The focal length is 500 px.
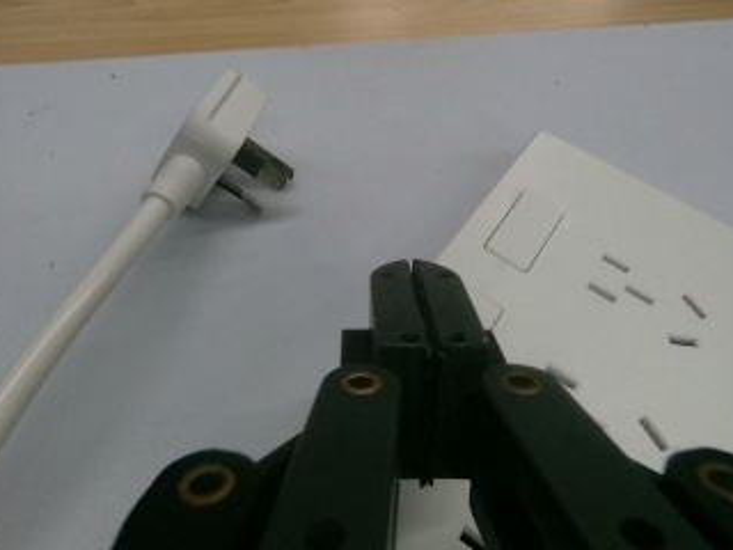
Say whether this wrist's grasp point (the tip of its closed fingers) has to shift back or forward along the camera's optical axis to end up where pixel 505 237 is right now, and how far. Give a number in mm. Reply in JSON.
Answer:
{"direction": "forward", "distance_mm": 28}

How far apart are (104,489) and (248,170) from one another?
95mm

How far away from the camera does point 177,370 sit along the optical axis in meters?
0.133

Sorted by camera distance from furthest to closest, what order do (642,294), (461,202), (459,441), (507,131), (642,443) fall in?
(507,131)
(461,202)
(642,294)
(642,443)
(459,441)

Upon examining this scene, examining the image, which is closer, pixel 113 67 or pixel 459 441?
pixel 459 441

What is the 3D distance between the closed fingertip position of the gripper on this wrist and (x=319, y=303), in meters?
0.044

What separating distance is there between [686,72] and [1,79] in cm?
32.0

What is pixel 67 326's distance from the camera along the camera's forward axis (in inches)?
4.19

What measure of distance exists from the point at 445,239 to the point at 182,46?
17.7 centimetres

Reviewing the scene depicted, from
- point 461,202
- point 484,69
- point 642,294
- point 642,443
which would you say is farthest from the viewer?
point 484,69

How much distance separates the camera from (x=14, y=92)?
0.184 m

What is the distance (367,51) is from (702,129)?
16.2cm

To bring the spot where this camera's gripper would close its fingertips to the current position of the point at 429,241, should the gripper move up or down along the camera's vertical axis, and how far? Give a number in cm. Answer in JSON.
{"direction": "up", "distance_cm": 1.9}

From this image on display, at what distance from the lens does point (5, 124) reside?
0.175 meters

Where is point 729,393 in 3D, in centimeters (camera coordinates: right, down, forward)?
(9.0, 2.9, 12.3)

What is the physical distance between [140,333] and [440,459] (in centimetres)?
9.6

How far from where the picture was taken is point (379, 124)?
0.204 metres

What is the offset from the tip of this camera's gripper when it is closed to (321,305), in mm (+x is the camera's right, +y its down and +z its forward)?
(-22, 2, 37)

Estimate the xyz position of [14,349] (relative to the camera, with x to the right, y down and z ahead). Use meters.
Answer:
(-0.093, 0.020, 0.130)

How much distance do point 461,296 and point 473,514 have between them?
3.6 cm

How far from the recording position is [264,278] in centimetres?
15.4

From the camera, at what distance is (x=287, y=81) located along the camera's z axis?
8.36 inches

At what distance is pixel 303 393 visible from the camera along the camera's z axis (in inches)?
5.29

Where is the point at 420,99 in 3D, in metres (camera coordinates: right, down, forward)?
(0.023, -0.077, 0.218)

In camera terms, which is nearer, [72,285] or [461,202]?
[72,285]

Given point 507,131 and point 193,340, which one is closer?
point 193,340

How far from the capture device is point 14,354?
12.9 cm
